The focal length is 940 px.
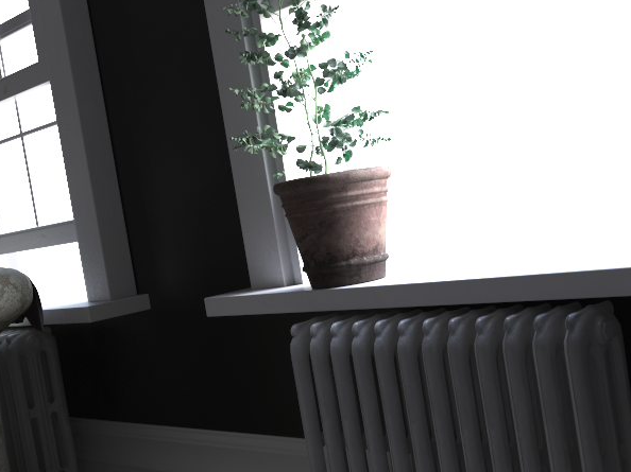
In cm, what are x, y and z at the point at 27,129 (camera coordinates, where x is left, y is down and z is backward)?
(138, -51, -455)

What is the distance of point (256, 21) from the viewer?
10.5ft

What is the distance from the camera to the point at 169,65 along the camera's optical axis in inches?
147

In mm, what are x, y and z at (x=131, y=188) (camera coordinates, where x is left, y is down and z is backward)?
(785, -203, -4049)

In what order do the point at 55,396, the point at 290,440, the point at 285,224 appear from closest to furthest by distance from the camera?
1. the point at 285,224
2. the point at 290,440
3. the point at 55,396

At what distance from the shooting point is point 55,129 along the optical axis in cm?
437

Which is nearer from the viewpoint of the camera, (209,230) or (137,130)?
(209,230)

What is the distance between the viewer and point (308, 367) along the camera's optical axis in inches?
113

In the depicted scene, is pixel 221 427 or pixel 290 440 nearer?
pixel 290 440

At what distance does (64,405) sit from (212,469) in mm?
913

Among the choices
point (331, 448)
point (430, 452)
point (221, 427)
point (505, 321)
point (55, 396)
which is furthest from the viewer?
point (55, 396)

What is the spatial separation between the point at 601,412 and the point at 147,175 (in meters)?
2.31

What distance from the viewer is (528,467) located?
2302 millimetres

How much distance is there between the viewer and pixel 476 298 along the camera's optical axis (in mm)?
2455

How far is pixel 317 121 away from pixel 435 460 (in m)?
1.10

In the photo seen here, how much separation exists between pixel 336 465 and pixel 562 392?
805 mm

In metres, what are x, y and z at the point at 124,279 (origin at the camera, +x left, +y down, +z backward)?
(0.82, 0.19, -4.08)

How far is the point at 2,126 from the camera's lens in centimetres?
472

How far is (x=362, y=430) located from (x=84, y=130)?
74.3 inches

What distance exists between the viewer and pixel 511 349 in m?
2.29

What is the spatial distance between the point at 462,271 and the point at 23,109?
105 inches

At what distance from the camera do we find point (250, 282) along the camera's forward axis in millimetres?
3571

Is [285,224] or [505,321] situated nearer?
[505,321]
